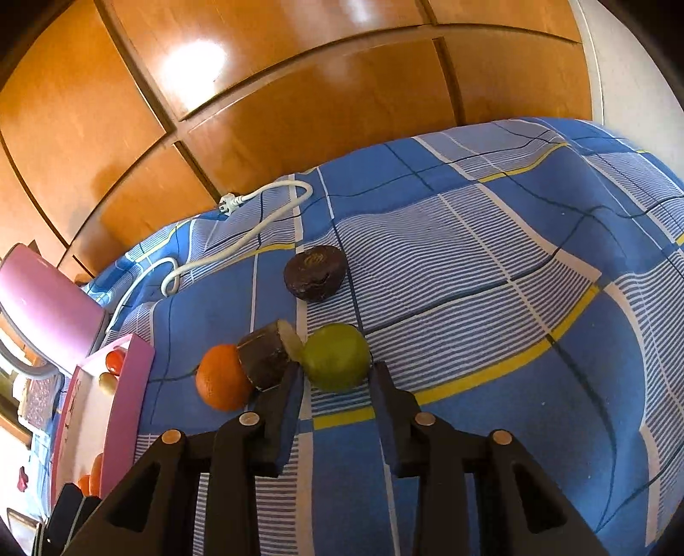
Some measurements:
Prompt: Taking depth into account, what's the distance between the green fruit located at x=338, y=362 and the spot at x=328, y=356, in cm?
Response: Around 0.5 cm, point to point.

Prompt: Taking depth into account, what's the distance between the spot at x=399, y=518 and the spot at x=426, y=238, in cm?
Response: Around 16.5 cm, point to point.

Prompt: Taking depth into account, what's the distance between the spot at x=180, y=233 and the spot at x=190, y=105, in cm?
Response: Around 19.1 cm, point to point.

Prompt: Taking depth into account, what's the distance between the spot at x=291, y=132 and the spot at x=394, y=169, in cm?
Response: Around 15.7 cm, point to point.

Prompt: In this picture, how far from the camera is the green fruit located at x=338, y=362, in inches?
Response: About 4.3 in from the camera.

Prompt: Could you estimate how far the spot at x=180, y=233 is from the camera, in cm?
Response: It's about 33.8 cm away.

